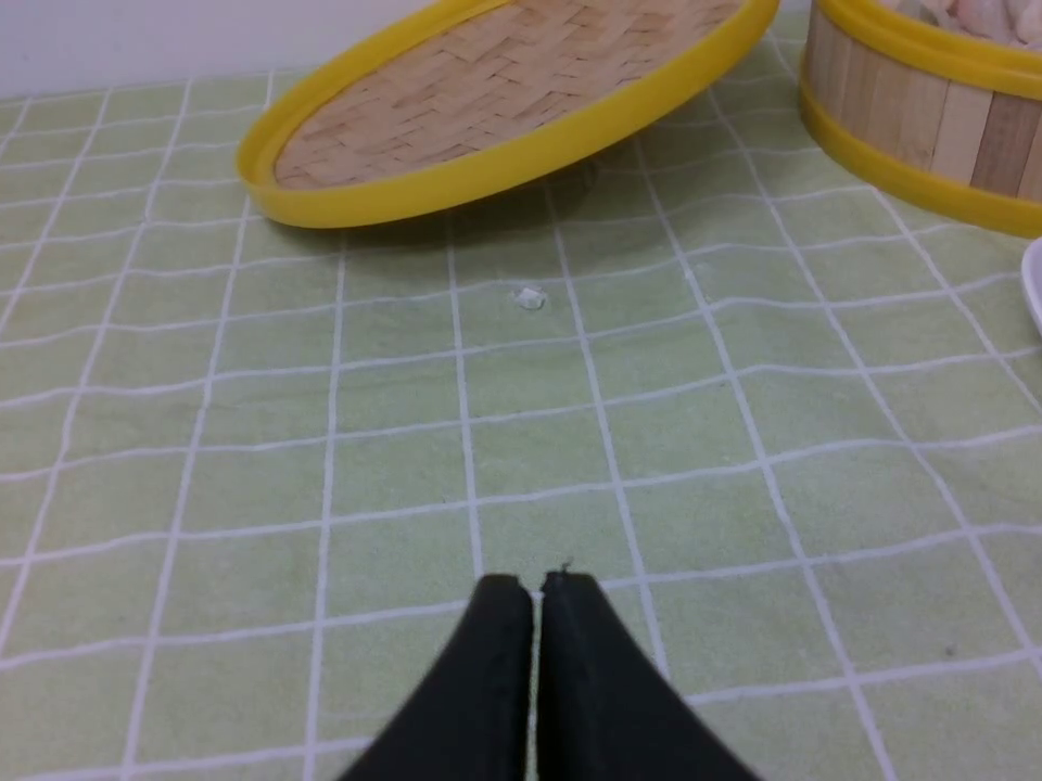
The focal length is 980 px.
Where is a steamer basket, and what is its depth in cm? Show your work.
Pixel: (1028, 142)
Edge pixels: (984, 225), (1020, 50)
Size in pixels = √((1020 − 984)² + (225 − 50)²) = 179 px
Actual size ≈ 7.0 cm
Depth = focal length × actual size / size in pixels = 980 × 7.0 / 179 = 38.3 cm
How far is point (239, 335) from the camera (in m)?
0.395
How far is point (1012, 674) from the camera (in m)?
0.258
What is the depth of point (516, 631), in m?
0.098
